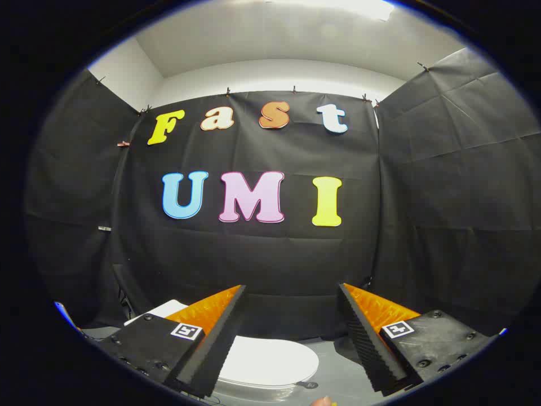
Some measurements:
extra camera distance the point at (x=292, y=83) compared to the point at (x=382, y=141): 194 mm
the point at (x=292, y=83) / the point at (x=222, y=176) distance: 1024 mm
measured depth of the point at (x=366, y=177): 974 mm
